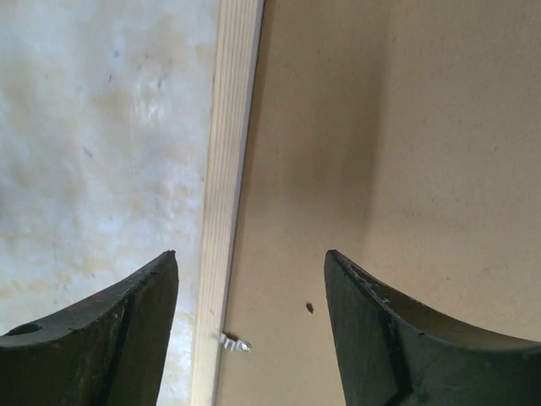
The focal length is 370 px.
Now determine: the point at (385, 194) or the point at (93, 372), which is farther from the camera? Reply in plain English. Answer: In this photo, of the point at (385, 194) and the point at (93, 372), the more distant one is the point at (385, 194).
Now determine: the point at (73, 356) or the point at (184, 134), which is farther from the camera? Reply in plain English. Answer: In this photo, of the point at (73, 356) and the point at (184, 134), the more distant one is the point at (184, 134).
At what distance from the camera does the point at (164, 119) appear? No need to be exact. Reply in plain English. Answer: Seen from the camera, the point at (164, 119) lies at a depth of 7in.
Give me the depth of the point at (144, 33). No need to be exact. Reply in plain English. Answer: The point at (144, 33) sits 6in from the camera.
